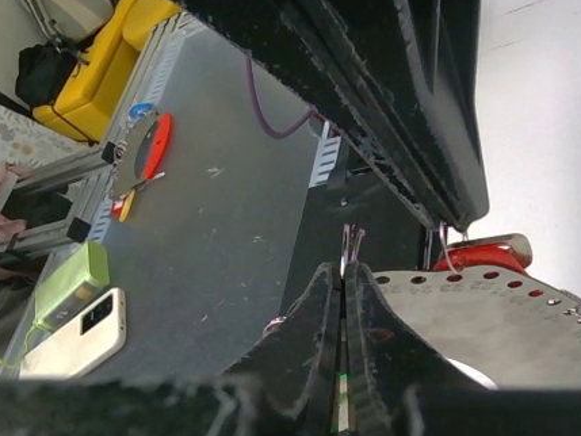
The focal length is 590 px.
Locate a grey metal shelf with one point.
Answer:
(210, 243)

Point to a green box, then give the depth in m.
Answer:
(73,283), 0.705 m

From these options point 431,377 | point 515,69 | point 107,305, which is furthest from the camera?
point 107,305

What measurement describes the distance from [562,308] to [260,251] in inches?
16.10

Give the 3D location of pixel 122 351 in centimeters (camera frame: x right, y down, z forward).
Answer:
(-17.2, 13.8, 62.7)

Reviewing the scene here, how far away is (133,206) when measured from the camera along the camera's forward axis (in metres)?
0.77

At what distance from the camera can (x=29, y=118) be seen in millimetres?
2572

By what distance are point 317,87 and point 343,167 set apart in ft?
1.43

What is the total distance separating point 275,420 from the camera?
40mm

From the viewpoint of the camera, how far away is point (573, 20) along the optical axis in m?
0.46

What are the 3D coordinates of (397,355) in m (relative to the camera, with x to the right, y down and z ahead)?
(0.016, 0.020, 0.086)

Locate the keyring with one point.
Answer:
(534,329)

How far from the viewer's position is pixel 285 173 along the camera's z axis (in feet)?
1.98

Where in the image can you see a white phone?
(77, 337)

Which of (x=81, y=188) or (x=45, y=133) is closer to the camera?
(x=81, y=188)

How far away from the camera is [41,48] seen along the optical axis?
2.61m

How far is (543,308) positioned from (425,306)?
38mm

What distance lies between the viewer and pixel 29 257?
0.90 meters

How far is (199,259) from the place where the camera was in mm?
620

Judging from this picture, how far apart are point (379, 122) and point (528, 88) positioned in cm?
38.9
